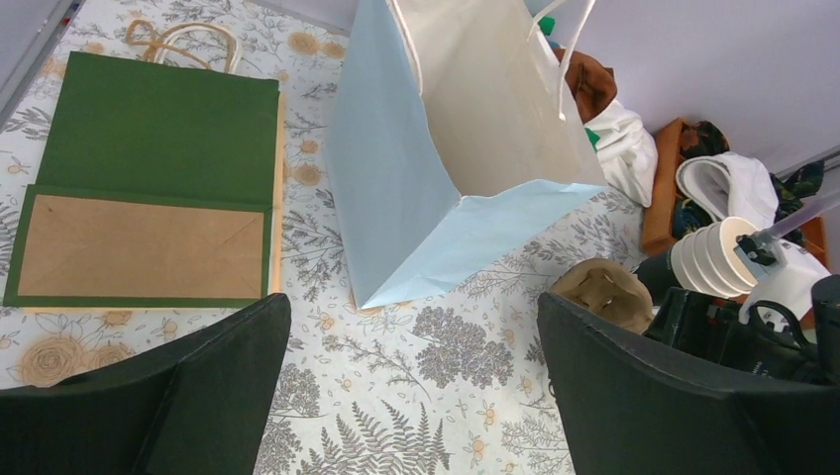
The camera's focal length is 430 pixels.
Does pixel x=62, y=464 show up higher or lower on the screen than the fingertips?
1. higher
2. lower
2.
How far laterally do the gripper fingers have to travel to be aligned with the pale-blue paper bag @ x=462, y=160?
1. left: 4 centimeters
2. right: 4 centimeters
2.
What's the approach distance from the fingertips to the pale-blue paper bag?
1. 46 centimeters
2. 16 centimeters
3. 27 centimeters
3.
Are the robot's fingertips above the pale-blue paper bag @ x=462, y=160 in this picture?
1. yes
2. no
2.
